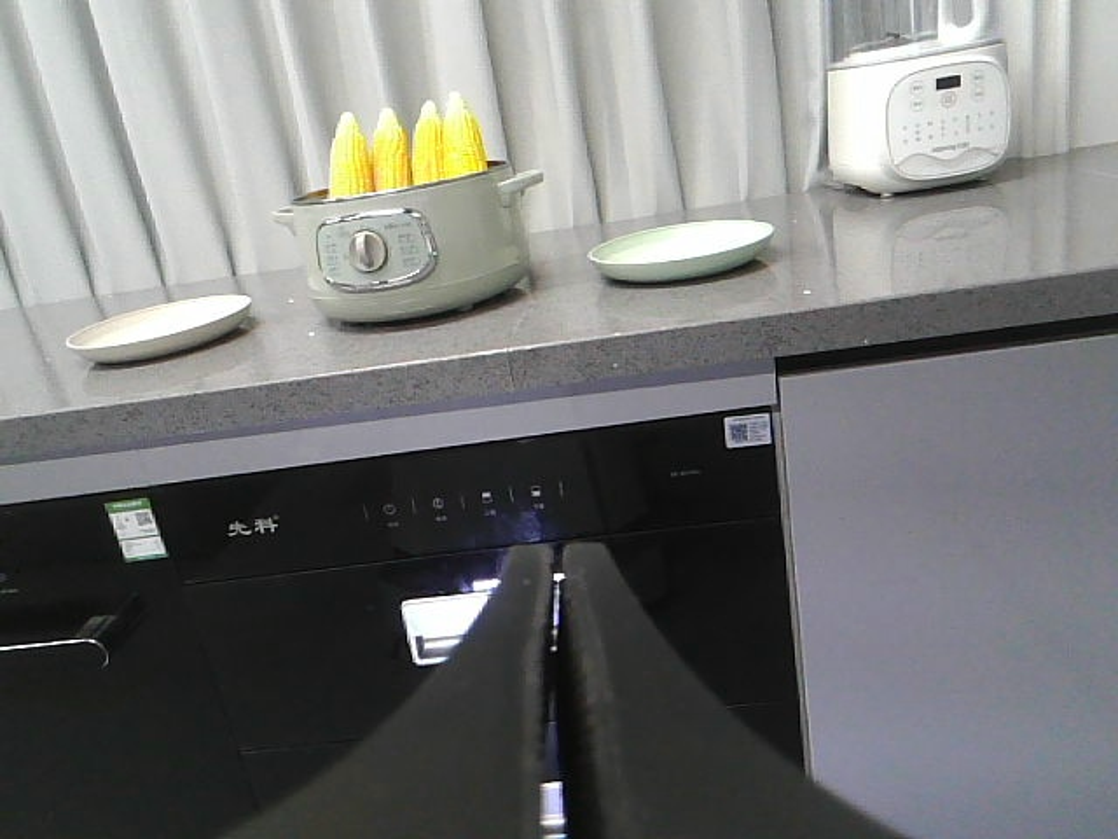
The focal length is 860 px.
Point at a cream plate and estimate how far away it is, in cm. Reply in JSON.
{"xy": [145, 341], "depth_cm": 89.4}
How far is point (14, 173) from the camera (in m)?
1.38
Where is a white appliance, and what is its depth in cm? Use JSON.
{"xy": [917, 79], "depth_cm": 104.6}
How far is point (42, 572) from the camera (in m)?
0.87
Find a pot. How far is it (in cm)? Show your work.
Pixel: (428, 249)
Edge pixels: (305, 264), (521, 227)
Size in the image = √((521 - 305)² + (264 - 227)²) = 219 px
True size ≈ 22.4 cm
Depth = focal length · true size / size in the image = 860 · 22.4 / 219 = 88.0 cm
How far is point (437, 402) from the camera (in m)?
0.77
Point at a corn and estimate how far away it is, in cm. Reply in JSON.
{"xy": [463, 149], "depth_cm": 95.6}
